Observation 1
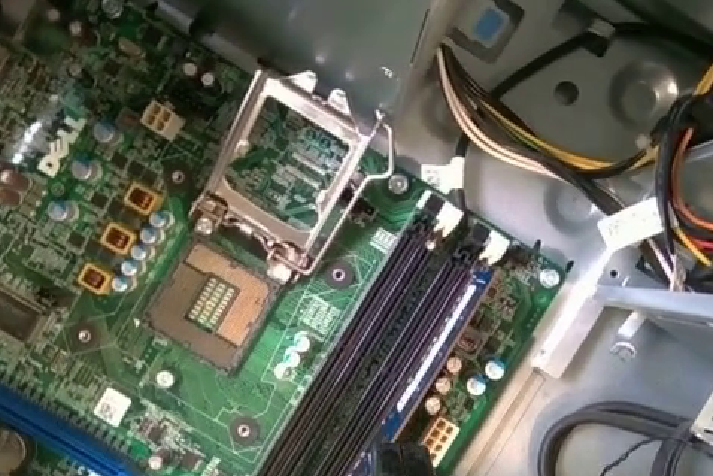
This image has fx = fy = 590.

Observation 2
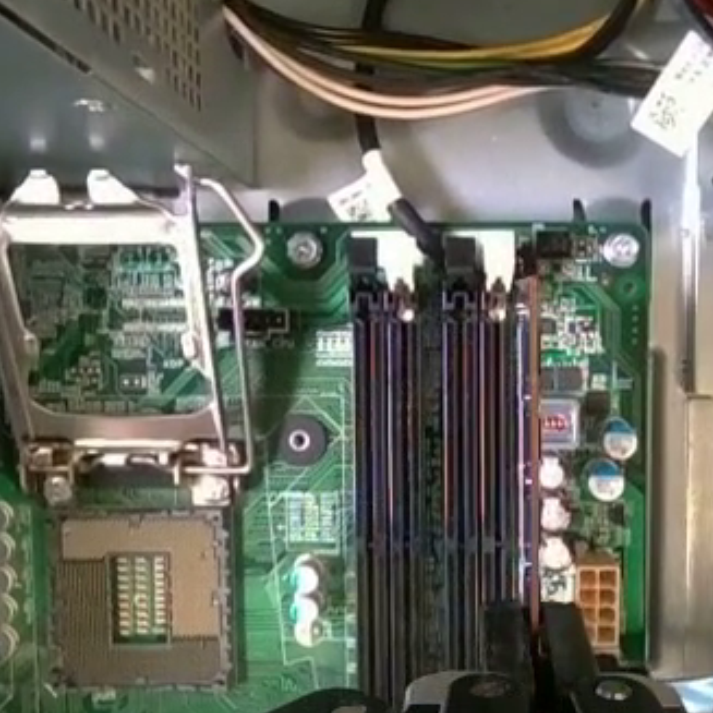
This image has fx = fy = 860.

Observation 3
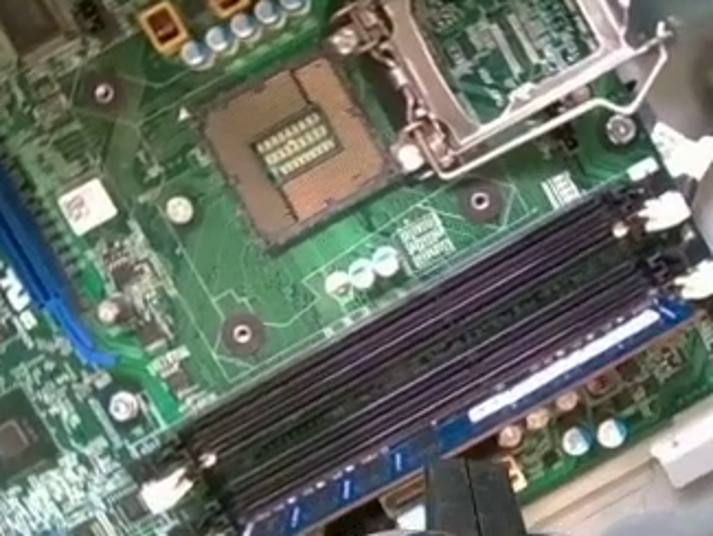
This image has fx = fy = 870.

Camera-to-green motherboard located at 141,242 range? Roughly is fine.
0.24 m.
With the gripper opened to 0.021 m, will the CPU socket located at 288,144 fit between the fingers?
No.
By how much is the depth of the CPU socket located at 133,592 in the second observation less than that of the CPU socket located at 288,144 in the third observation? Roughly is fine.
0.04 m.
